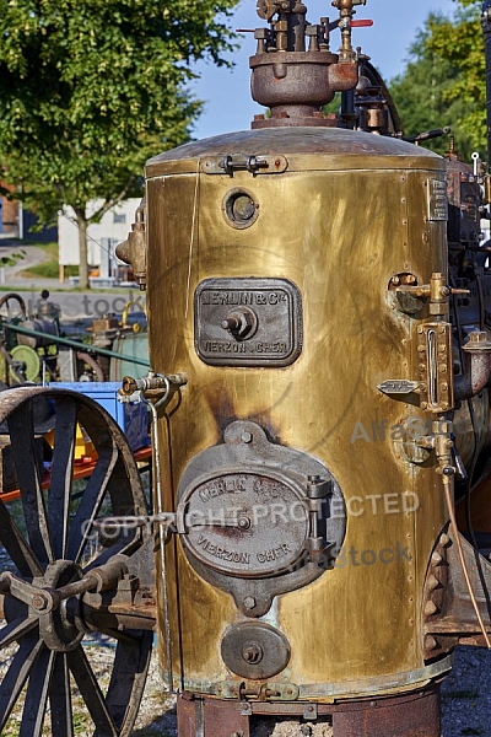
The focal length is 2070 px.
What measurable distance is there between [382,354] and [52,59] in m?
18.0

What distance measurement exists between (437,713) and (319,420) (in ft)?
4.05

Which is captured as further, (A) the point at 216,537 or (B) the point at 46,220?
(B) the point at 46,220

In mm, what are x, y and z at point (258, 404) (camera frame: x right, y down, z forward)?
(41, 116, 6598)

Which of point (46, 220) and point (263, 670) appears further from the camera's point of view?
point (46, 220)

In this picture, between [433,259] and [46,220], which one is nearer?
[433,259]

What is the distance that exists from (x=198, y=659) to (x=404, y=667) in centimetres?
69

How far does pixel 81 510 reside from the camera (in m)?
8.27

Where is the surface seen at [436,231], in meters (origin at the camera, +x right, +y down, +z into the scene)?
(0.63, -0.45, 6.79)

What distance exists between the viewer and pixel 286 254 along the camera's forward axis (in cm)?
649

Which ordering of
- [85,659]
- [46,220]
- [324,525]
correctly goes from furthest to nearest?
[46,220] → [85,659] → [324,525]

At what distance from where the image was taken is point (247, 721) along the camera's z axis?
6.77 meters

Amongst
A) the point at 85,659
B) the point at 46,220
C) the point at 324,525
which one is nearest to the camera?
the point at 324,525

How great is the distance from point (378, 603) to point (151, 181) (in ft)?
5.24

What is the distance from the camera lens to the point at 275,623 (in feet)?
21.9

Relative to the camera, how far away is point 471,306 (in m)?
9.18

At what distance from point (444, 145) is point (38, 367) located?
47.8 meters

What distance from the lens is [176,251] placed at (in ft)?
22.3

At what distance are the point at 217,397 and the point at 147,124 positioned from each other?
61.1 ft

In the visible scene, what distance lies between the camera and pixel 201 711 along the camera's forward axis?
6.93 meters

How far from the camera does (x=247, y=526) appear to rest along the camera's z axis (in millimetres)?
6650

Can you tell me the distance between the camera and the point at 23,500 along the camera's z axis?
310 inches

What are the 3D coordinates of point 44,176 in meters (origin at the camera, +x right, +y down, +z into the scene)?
(-2.53, -2.43, 26.10)
